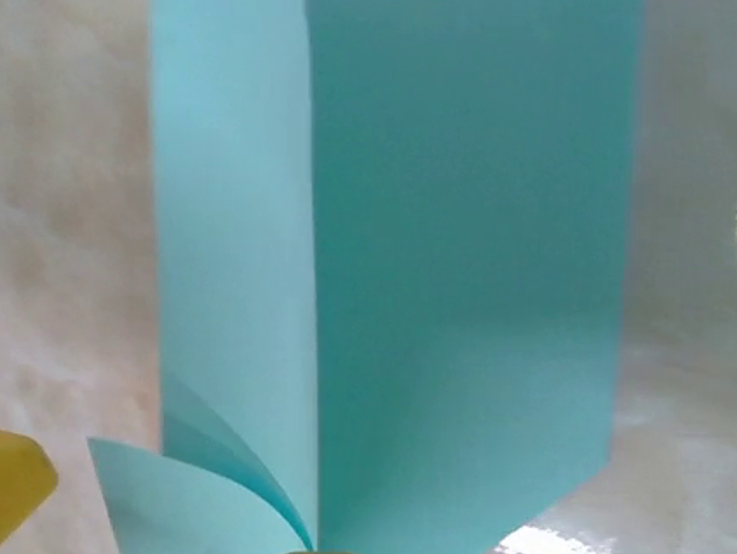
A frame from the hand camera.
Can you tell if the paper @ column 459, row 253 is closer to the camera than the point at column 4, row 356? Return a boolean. True
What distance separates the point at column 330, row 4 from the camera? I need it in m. 0.153 metres
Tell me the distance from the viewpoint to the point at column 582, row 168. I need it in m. 0.123 metres
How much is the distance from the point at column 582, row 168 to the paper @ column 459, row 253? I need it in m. 0.029 metres
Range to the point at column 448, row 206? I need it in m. 0.140 metres
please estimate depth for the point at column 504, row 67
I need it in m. 0.130 metres
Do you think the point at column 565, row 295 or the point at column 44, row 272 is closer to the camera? The point at column 565, row 295
